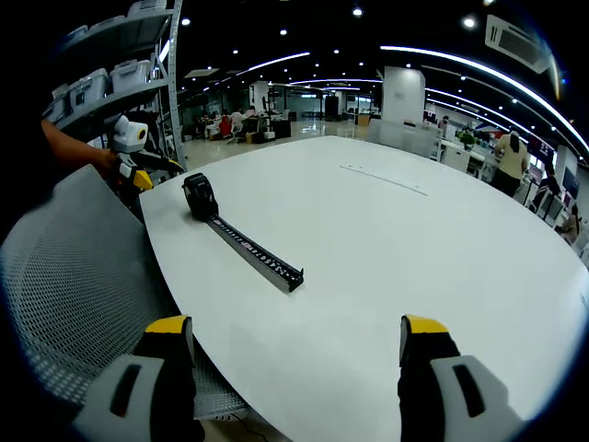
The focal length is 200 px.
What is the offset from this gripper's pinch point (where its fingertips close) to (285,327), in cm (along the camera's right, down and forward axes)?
(-1.7, 4.4, 6.2)

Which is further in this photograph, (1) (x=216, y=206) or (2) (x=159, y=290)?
(1) (x=216, y=206)

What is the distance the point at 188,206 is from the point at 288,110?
580.9 cm

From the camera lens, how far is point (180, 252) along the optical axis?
0.928 feet

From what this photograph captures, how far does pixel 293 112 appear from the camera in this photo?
5339mm

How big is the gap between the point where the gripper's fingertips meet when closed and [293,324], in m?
0.078

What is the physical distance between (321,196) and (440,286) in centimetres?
30.7

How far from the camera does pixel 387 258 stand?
0.269 metres

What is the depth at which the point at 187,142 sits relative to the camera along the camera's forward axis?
5.245m

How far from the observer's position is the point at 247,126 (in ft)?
14.978

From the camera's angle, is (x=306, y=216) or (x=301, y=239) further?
(x=306, y=216)

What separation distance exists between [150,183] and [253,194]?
240mm

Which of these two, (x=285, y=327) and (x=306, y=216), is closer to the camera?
(x=285, y=327)

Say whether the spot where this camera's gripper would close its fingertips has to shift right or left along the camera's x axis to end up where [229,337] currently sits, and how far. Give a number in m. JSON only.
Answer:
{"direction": "left", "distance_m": 0.076}

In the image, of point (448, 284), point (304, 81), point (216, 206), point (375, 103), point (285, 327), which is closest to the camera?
point (285, 327)

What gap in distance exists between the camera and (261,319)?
0.195m

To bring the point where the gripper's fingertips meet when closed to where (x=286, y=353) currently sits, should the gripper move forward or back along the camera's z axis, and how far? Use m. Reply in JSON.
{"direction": "forward", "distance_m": 0.038}

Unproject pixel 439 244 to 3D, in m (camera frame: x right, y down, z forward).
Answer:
(0.261, 0.030, 0.288)

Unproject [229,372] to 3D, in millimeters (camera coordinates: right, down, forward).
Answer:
(-66, 140, 142)

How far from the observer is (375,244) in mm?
295

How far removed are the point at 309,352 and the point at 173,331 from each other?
13.5 cm

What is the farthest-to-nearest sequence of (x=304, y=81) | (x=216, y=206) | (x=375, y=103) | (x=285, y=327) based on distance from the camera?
(x=304, y=81) → (x=375, y=103) → (x=216, y=206) → (x=285, y=327)

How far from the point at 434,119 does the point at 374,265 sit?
6.274m

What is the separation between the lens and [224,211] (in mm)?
389

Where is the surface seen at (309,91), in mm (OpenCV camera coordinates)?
(399, -4495, 5261)

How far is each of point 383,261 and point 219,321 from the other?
0.234 m

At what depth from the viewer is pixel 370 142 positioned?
1.153 meters
